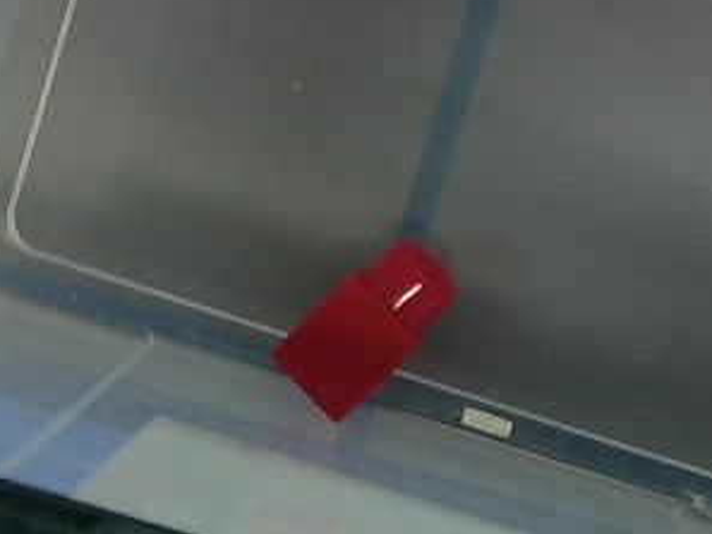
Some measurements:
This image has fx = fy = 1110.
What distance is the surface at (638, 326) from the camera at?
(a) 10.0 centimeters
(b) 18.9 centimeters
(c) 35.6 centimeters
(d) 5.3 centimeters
c
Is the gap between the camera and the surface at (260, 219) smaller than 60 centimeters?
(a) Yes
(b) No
a
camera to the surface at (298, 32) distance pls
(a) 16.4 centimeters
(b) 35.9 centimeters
b
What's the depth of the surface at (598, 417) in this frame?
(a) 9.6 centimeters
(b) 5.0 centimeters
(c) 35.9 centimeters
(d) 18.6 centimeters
c
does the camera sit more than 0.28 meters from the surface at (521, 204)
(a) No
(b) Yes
b
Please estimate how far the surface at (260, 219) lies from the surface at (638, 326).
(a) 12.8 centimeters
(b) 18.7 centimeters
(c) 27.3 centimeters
a
